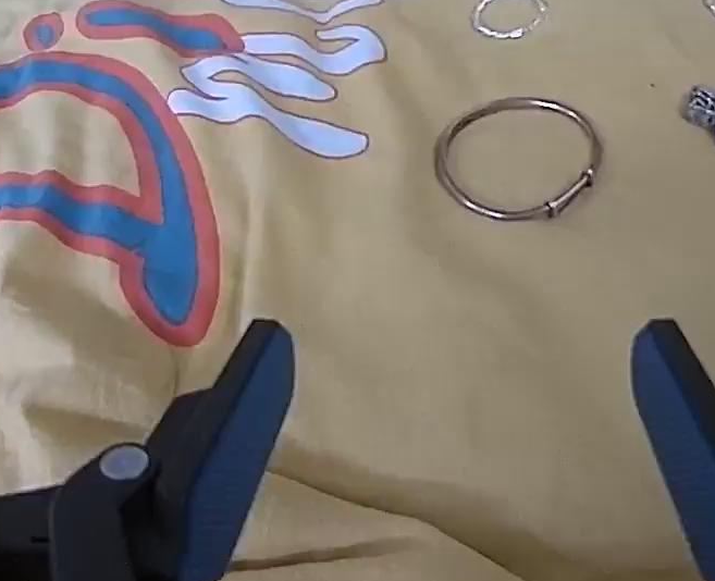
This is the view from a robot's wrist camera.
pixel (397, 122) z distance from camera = 288 millimetres
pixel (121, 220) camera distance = 288 millimetres
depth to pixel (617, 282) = 233 millimetres
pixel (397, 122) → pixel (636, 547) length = 199 millimetres
